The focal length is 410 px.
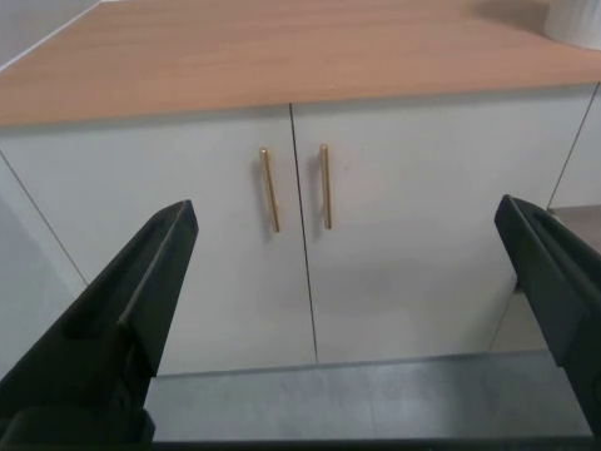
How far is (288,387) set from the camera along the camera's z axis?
102.4 cm

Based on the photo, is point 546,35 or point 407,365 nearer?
point 546,35

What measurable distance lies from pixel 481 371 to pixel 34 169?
1033mm

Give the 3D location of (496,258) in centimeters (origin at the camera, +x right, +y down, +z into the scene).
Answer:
(35.8, 6.1, 73.5)

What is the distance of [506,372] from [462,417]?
174mm

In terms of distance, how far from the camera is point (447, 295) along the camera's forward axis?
80.0cm

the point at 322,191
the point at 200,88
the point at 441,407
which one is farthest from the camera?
the point at 441,407

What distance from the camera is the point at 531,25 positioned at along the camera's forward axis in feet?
2.146

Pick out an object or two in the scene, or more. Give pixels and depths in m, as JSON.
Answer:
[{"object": "gold-handled doors", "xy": [293, 188], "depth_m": 0.607}]

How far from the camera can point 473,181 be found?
614 mm

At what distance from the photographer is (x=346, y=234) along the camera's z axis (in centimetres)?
67.5

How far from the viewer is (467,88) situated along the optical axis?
1.650 ft

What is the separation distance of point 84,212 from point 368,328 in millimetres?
577

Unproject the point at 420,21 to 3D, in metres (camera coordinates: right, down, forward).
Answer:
(0.206, -0.350, 0.701)

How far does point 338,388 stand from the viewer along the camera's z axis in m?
1.013

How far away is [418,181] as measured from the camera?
60.9 cm

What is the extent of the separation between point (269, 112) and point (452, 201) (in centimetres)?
31.9

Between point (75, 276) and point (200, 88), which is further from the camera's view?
point (75, 276)
